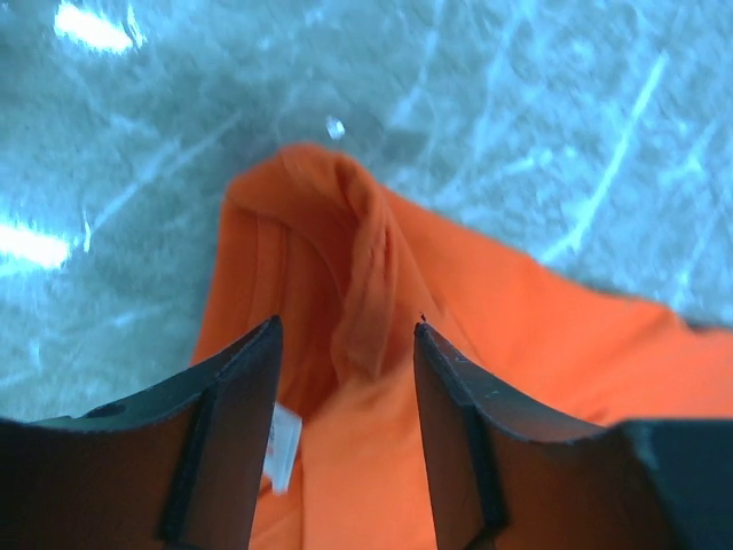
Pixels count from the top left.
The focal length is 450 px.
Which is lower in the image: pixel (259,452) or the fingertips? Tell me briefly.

Pixel (259,452) is lower in the image.

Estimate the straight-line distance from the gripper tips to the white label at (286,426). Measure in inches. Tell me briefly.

2.2 inches away.

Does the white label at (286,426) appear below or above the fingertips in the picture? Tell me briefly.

The white label at (286,426) appears below the fingertips in the picture.

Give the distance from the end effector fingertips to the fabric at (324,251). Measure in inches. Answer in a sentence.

Distance is 1.4 inches.

